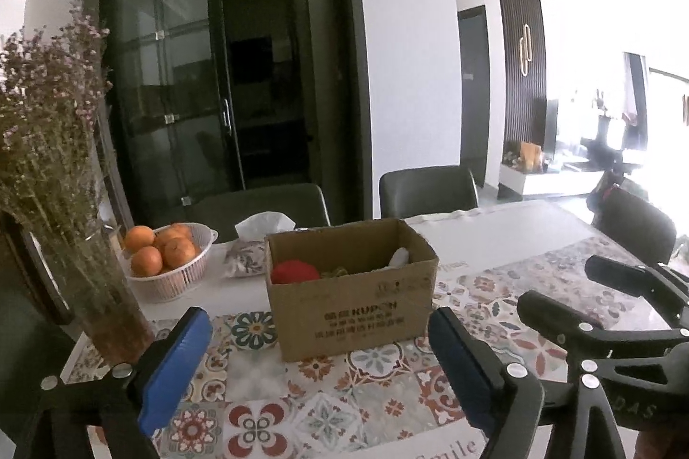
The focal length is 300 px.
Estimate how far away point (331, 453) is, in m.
0.28
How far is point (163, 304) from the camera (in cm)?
55.5
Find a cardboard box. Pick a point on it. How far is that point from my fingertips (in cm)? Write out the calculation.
Where the fingertips would meet: at (318, 306), depth ≈ 13.1 cm
Cardboard box: at (363, 309), depth ≈ 38.4 cm
Forward = object depth - fingertip depth = 38.4 - 13.1 = 25.3 cm
Right of the fingertips ≈ 6.1 cm
Down from the fingertips ≈ 7.3 cm
Distance = √(forward² + right² + down²) = √(25.3² + 6.1² + 7.3²) = 27.0 cm
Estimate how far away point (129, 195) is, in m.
1.56
